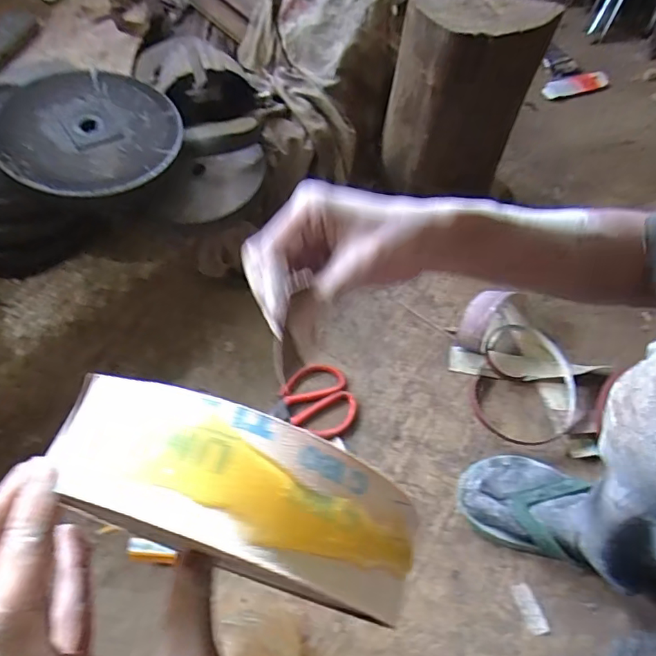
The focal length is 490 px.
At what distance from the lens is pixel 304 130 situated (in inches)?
30.62

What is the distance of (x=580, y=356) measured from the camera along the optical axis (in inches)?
28.46

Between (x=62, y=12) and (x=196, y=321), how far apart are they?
0.825 metres

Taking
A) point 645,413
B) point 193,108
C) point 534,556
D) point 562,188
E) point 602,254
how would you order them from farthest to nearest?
1. point 562,188
2. point 193,108
3. point 534,556
4. point 602,254
5. point 645,413

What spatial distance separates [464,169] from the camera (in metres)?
0.810

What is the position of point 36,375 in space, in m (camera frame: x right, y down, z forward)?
(-0.363, 0.058, 0.609)

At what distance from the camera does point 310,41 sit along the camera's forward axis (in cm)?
81.6

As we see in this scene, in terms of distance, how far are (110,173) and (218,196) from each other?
0.137 m

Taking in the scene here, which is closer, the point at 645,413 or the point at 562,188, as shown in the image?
the point at 645,413

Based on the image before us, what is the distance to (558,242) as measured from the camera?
354 millimetres

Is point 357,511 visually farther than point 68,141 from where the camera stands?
No

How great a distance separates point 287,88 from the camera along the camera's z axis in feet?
2.632

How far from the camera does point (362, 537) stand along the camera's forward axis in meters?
0.165

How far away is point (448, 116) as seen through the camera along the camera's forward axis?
2.349 feet

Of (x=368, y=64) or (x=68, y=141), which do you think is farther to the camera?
(x=368, y=64)

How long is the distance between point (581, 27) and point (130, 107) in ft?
4.275

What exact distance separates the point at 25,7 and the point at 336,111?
2.508ft

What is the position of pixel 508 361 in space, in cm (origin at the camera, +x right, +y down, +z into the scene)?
(25.8, 4.8, 70.0)

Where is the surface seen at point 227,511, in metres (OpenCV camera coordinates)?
(-0.030, 0.054, 0.146)

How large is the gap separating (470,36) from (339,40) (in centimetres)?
26.8

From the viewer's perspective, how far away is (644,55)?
49.38 inches

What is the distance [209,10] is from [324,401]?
30.44 inches

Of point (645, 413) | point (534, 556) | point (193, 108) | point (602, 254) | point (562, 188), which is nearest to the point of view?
point (645, 413)
